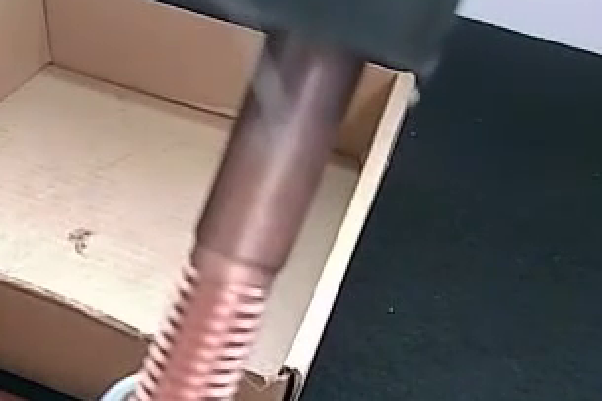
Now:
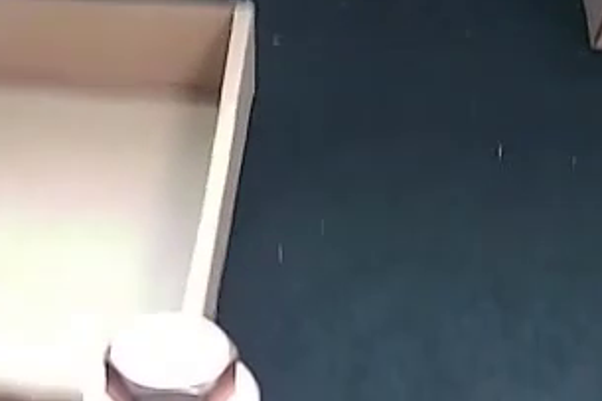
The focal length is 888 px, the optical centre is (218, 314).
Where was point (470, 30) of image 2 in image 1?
[601, 174]
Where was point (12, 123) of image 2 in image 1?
[148, 134]
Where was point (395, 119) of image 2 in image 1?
[521, 226]
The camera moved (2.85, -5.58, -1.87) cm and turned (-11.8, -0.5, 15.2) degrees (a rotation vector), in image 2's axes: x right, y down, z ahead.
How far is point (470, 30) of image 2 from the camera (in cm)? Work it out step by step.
In image 1: (601, 174)
Lens distortion: small
Without the rotation = (601, 174) rotated by (11.8, 0.5, -15.2) degrees = (558, -128)
Shift in y = -128 - 30 = -158 px
Pixels from centre = -128 - 314 = -442 px
Depth = (focal length * move down - pixels from centre * move ahead) / shift = (888 * (-5.58) - (-442) * (-1.87)) / (-158) = (-4955.04 - 826.54) / (-158) = -5781.58 / (-158) = 36.6 cm
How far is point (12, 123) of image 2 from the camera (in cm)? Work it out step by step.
In image 1: (148, 134)
Lens distortion: small
Without the rotation = (148, 134) rotated by (11.8, 0.5, -15.2) degrees = (79, -39)
Shift in y = -39 - 123 = -162 px
Pixels from centre = -39 - 314 = -353 px
Depth = (focal length * move down - pixels from centre * move ahead) / shift = (888 * (-5.58) - (-353) * (-1.87)) / (-162) = (-4955.04 - 660.11) / (-162) = -5615.15 / (-162) = 34.7 cm
